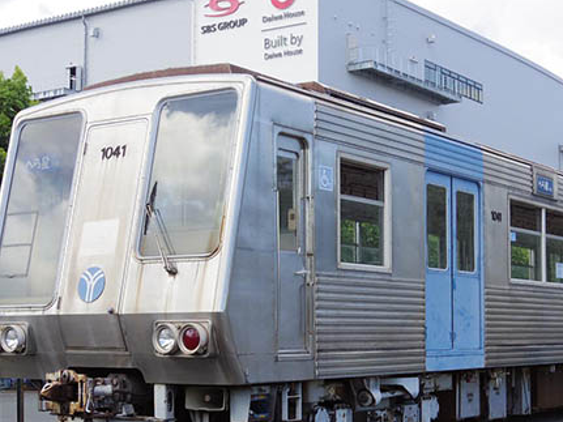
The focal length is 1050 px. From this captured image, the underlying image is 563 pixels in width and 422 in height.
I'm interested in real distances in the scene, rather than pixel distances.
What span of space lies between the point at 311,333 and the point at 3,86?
20.3 meters

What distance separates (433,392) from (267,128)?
3873 millimetres

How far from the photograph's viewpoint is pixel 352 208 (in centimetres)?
958

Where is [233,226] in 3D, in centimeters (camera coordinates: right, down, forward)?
(-37, 12, 812)

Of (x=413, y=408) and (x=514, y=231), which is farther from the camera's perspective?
(x=514, y=231)

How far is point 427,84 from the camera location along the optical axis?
1401 inches

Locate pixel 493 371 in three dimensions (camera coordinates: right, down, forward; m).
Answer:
(2.47, 1.88, 12.14)

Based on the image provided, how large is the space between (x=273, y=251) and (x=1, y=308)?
260 cm

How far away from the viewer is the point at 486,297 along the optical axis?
11.5m

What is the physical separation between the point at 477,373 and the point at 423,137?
9.71 feet

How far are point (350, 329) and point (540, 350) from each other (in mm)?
4284

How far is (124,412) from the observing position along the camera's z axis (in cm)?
867

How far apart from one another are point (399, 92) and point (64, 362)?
91.0 ft

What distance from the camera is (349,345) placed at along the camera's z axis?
365 inches

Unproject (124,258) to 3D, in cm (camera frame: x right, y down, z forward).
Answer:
(-126, 38, 865)

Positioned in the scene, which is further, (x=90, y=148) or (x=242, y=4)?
(x=242, y=4)

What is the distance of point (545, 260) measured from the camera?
1304 centimetres

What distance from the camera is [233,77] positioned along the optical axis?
28.1ft

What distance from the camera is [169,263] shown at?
8307 mm

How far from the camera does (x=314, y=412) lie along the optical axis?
918 cm

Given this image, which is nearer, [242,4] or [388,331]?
[388,331]

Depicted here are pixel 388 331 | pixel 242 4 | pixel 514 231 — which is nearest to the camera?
pixel 388 331

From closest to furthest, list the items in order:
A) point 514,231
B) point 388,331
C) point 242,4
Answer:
1. point 388,331
2. point 514,231
3. point 242,4
